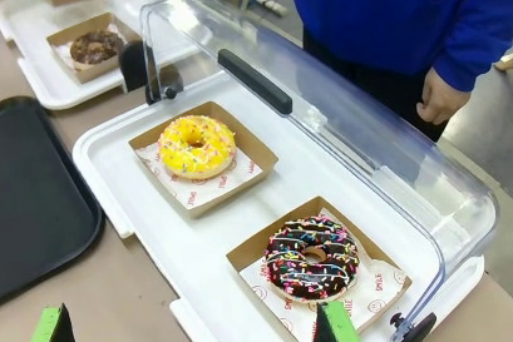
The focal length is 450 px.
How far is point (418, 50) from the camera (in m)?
0.655
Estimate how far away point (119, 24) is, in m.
0.785
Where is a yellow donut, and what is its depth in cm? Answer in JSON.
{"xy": [198, 145], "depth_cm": 55.9}
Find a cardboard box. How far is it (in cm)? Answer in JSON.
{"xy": [248, 143], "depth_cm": 56.4}
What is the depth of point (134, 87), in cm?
68.7
